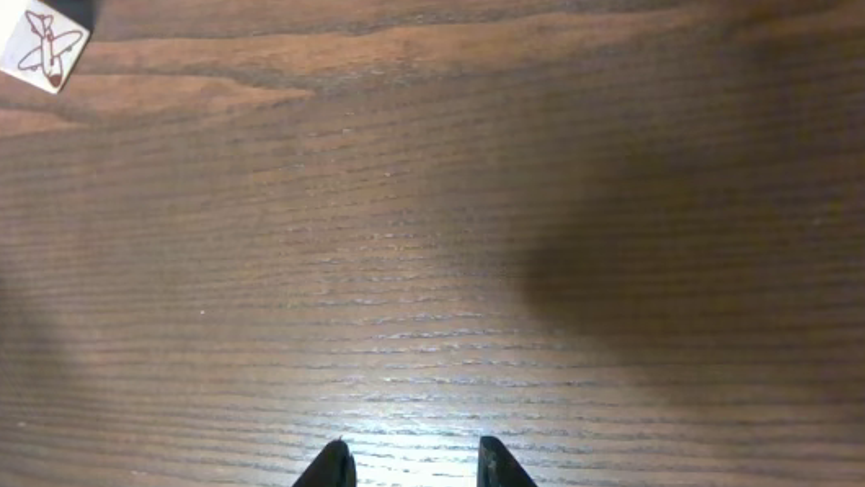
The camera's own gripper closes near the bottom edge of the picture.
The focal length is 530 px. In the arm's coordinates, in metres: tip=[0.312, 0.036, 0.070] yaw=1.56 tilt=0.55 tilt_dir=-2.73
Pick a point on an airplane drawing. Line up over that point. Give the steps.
Airplane drawing: pixel (41, 58)
Going straight down, the gripper lands at: (466, 413)
Offset right in the image ≈ -0.164 m
Offset up in the image ≈ 0.133 m
Image right, in the arm's axes = (cos(yaw), sin(yaw)) = (cos(1.56), sin(1.56)) = (0.011, 1.000)
Image up, in the arm's axes = (-sin(yaw), cos(yaw)) = (-1.000, 0.011)
Move = offset right × image right + offset up × image up = -0.164 × (0.011, 1.000) + 0.133 × (-1.000, 0.011) = (-0.135, -0.163) m
Target = tip + move = (0.312, 0.036) + (-0.135, -0.163) = (0.177, -0.127) m
Length of the move = √((-0.135)² + (-0.163)²) = 0.212 m
Lined up already (within 0.02 m)? 0.212 ≥ 0.02, so no
